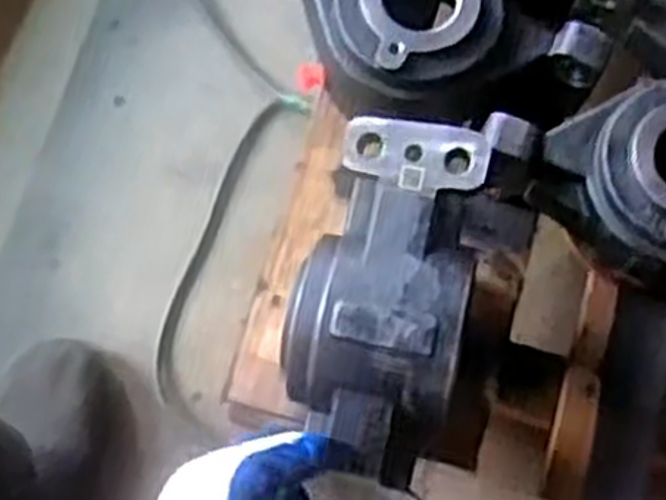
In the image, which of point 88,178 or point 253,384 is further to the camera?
point 88,178

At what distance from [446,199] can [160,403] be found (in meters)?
0.28

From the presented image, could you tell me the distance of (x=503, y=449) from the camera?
74.3cm

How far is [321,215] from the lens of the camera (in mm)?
689

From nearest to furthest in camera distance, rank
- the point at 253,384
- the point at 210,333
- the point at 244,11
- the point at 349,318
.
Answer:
the point at 349,318 < the point at 253,384 < the point at 210,333 < the point at 244,11

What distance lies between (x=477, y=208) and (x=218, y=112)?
8.96 inches

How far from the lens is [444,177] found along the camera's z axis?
1.945 feet

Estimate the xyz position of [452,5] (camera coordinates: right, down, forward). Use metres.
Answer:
(0.070, -0.145, 0.625)

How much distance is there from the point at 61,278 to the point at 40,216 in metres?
0.05

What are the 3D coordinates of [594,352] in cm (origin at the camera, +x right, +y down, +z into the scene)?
(16.6, 6.5, 67.7)

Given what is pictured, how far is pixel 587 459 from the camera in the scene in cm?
66.1

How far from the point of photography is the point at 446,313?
0.56 m

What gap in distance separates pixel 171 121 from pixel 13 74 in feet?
0.44

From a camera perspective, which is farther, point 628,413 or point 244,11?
point 244,11

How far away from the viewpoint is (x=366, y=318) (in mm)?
563

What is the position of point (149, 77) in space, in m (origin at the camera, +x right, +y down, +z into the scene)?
(-0.144, -0.136, 0.828)

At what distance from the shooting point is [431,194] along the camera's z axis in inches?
23.31

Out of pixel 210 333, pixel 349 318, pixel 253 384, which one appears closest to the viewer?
pixel 349 318

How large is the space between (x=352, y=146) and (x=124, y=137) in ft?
0.92

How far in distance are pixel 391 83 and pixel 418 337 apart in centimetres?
15.5

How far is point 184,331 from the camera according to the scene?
2.555 ft

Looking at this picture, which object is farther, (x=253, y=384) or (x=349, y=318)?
(x=253, y=384)

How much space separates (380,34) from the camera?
61.7cm
